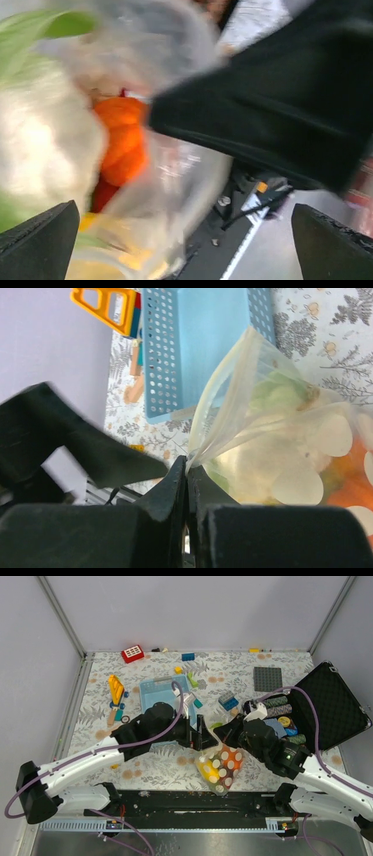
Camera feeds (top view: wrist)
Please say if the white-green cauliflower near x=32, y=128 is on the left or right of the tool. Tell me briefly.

Left for the white-green cauliflower near x=32, y=128.

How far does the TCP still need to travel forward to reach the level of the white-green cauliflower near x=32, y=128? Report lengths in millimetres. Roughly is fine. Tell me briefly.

Roughly 52mm.

